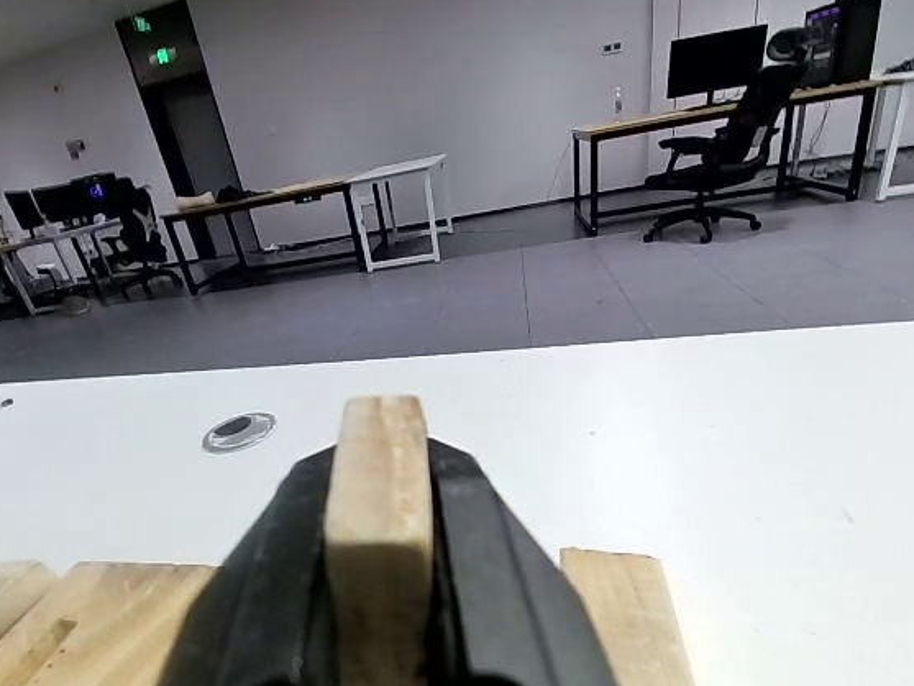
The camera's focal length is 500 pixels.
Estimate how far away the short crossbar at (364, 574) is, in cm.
6.2
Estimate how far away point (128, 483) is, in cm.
30.9
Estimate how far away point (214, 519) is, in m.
0.263
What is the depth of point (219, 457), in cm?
31.4
